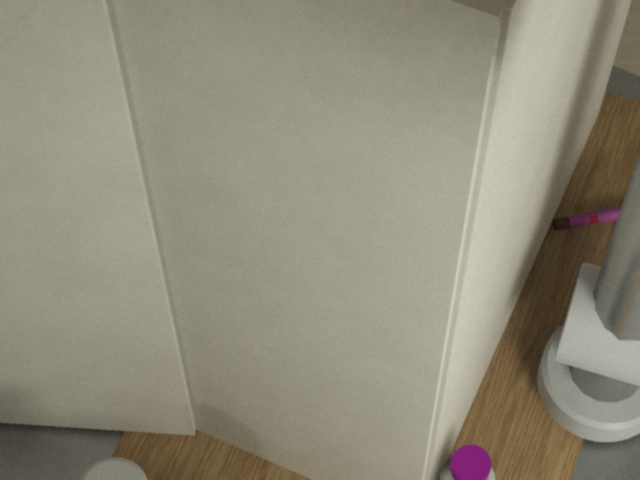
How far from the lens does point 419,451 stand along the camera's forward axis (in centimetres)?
101.8

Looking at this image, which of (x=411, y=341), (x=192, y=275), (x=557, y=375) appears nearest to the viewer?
(x=411, y=341)

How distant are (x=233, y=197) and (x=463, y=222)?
153 millimetres

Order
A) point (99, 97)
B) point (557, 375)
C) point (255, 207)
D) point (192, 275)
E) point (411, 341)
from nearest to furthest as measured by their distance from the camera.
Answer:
point (99, 97) < point (255, 207) < point (411, 341) < point (192, 275) < point (557, 375)

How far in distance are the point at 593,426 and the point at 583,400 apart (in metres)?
0.023

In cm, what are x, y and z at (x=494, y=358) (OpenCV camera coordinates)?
(15.1, 10.2, 122.4)

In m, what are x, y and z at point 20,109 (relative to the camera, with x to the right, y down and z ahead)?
(-0.166, -0.072, 0.785)

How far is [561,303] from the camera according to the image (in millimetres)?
1250

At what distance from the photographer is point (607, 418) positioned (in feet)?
3.800

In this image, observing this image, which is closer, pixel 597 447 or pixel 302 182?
pixel 302 182

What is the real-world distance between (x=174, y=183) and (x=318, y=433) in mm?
310

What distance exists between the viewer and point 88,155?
82.1cm

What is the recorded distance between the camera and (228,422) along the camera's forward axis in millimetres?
1144

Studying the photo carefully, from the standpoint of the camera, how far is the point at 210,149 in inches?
30.97

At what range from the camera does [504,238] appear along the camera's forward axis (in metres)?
0.931

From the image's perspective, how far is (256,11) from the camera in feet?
2.164

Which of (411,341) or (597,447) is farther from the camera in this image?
(597,447)

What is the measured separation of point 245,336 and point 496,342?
30.2 centimetres

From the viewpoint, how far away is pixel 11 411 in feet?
3.838

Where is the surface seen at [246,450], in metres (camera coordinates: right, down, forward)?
(-0.061, 0.175, 1.181)

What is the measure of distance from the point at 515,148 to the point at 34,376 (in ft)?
1.572

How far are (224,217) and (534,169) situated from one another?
0.228 meters

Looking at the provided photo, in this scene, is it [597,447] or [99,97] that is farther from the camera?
[597,447]
